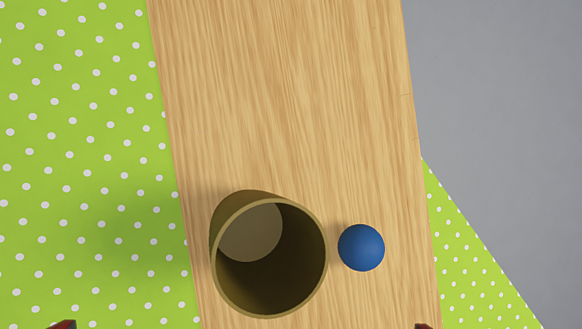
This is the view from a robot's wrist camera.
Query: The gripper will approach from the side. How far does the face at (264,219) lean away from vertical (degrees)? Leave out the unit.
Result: 90
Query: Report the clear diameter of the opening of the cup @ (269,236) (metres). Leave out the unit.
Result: 0.063
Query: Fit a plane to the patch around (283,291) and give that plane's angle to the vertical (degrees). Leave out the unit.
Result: 0
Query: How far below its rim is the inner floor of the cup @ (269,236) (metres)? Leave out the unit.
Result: 0.092
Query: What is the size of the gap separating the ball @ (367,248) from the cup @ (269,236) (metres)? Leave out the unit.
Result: 0.044
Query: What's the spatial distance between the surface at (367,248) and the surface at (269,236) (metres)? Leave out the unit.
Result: 0.081
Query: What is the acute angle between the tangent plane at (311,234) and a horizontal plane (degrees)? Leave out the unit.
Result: 90
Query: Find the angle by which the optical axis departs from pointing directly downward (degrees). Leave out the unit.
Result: 16
